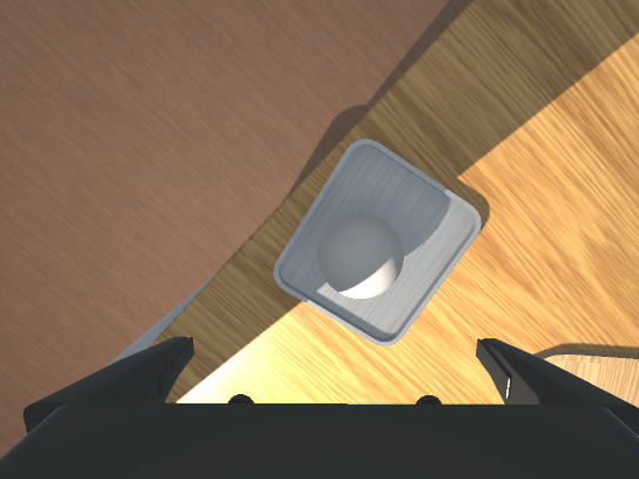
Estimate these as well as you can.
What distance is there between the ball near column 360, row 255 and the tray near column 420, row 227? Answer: 8.7 centimeters
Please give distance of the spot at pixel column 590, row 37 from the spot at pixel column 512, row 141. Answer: 9.4 centimeters
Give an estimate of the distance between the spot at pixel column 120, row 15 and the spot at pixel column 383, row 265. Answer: 127.3 centimeters
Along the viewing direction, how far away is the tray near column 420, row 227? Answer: 29.2 centimeters
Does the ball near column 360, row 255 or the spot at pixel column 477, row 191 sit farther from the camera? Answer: the spot at pixel column 477, row 191
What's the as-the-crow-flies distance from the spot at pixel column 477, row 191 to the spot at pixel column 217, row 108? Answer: 102.4 centimeters
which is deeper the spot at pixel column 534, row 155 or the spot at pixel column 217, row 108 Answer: the spot at pixel column 217, row 108
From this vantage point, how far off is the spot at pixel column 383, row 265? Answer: 23.5 centimeters
